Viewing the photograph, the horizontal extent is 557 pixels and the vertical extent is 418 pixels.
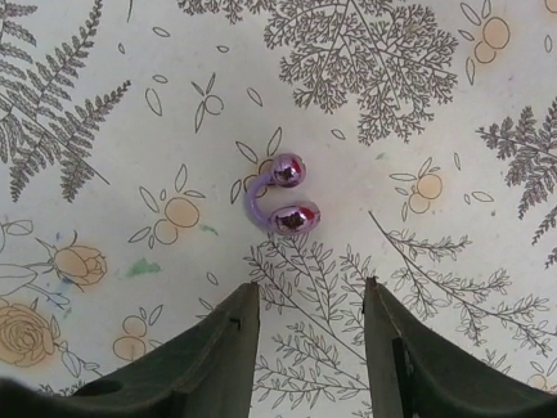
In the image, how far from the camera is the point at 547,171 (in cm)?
19.1

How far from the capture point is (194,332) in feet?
0.334

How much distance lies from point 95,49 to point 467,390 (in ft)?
0.533

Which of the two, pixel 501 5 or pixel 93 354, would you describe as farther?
pixel 93 354

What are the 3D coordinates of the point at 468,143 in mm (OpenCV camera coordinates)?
(72, -25, 188)

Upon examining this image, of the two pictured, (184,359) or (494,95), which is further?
(494,95)

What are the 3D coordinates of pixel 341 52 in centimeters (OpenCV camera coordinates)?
(2.3, -5.5, 18.0)

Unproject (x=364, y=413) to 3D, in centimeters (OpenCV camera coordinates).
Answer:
(3.8, 8.9, 21.5)

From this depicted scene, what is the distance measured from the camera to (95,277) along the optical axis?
0.198 m

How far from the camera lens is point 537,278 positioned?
201mm

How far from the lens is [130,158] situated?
188mm

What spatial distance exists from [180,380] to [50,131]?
13.6 centimetres

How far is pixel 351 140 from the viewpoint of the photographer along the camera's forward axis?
0.614ft

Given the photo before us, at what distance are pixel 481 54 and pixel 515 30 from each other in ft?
0.048

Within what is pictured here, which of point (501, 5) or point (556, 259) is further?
point (556, 259)

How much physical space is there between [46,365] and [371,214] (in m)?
0.143

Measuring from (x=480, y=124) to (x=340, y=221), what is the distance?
0.211 feet

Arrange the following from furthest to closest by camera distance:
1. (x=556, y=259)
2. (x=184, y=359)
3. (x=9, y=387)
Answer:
(x=556, y=259)
(x=184, y=359)
(x=9, y=387)

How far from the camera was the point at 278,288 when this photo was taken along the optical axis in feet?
0.658

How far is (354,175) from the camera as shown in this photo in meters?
0.190

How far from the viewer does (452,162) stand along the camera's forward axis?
0.622 ft

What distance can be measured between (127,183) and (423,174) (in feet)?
0.362

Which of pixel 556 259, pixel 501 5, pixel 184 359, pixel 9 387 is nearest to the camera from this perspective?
pixel 9 387
